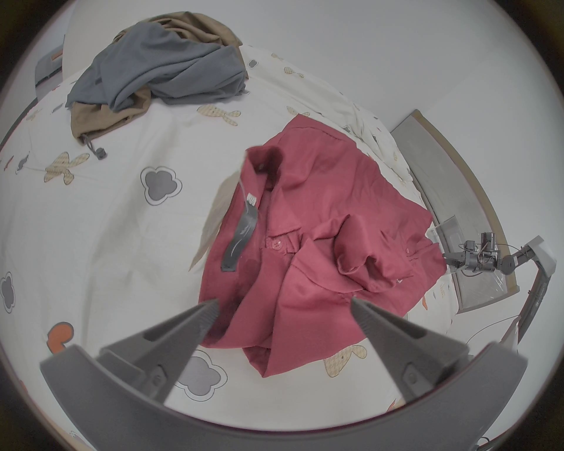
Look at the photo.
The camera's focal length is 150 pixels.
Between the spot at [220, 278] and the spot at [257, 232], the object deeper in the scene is the spot at [257, 232].
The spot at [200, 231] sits 14 cm from the camera.
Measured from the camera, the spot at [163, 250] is 11 cm away.
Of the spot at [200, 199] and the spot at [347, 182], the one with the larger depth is the spot at [347, 182].
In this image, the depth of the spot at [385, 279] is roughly 16 cm.
